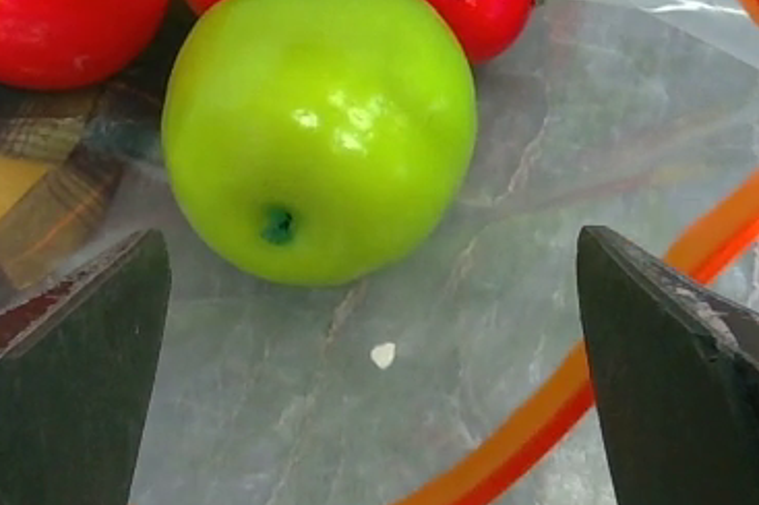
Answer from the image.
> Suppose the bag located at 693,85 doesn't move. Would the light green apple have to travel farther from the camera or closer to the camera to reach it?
Farther
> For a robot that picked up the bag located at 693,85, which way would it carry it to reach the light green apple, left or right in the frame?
Left
